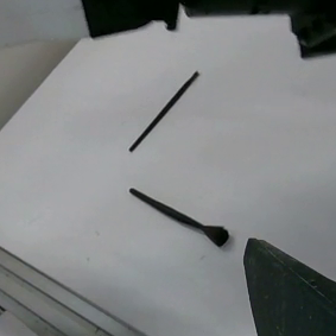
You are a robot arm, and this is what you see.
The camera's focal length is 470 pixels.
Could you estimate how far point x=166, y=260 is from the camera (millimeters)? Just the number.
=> 560
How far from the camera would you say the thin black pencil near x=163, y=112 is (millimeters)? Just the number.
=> 738
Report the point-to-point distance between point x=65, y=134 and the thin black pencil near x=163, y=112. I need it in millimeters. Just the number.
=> 189
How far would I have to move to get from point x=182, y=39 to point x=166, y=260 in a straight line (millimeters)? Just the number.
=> 450
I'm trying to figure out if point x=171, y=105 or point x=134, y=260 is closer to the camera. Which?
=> point x=134, y=260
